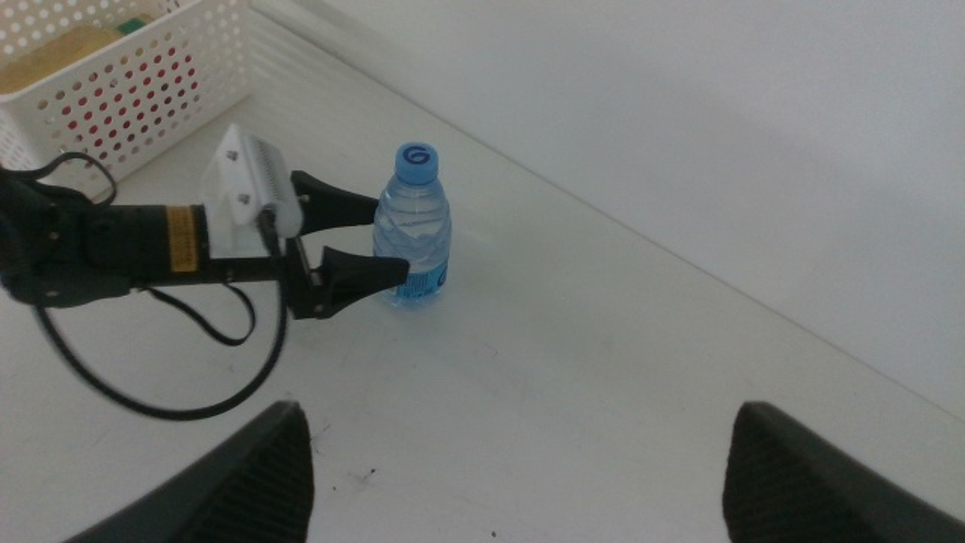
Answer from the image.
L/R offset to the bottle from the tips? Left by 6.1 cm.
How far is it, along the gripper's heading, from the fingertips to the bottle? 40.9 cm.
